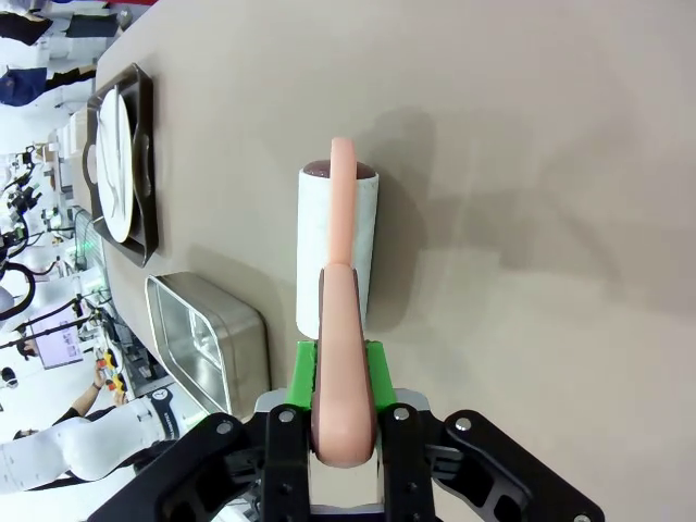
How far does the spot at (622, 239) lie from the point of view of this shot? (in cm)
Roughly 14.9cm

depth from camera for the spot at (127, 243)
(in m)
Roughly 0.597m

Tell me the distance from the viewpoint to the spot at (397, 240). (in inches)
Roughly 9.4in

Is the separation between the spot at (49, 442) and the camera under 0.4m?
No

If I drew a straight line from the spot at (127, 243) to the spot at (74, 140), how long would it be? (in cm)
Roughly 134.1cm

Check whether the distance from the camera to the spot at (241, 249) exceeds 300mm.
Yes

